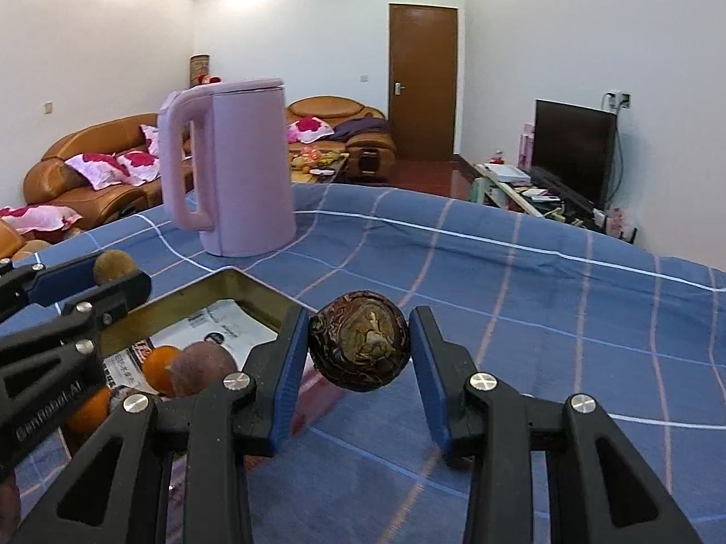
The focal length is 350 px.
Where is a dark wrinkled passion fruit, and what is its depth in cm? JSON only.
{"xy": [359, 343], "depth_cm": 10.7}
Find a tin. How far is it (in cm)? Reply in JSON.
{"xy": [252, 289], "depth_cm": 29.2}
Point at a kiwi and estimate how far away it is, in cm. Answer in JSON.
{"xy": [112, 266], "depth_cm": 14.5}
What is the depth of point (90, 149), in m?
2.014
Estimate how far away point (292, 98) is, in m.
4.067
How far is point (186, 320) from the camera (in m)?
0.275
